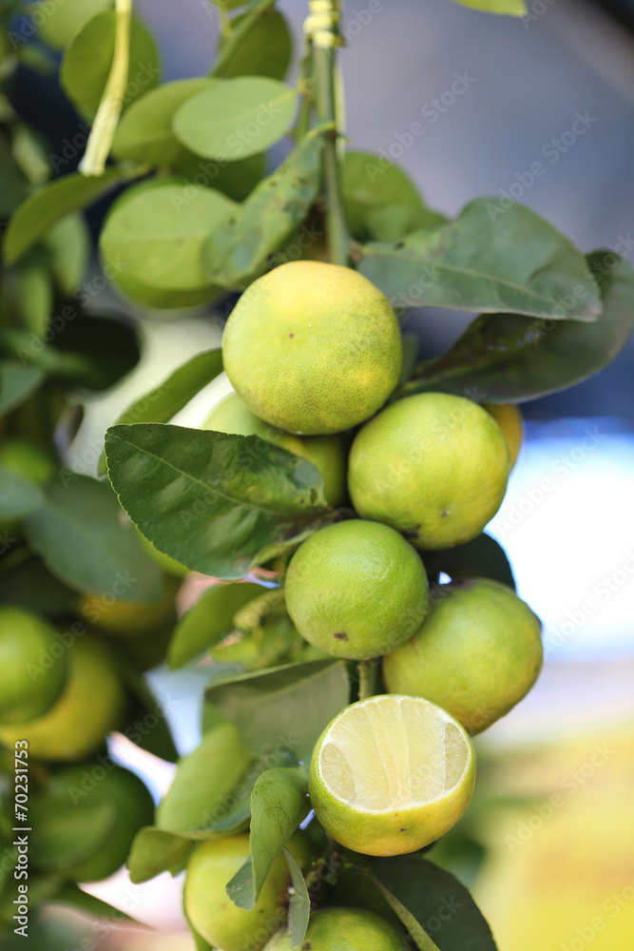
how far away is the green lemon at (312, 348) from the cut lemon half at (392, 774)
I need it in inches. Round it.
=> about 5 inches
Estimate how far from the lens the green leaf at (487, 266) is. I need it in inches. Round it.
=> about 14 inches
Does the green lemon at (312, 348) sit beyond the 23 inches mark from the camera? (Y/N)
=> N
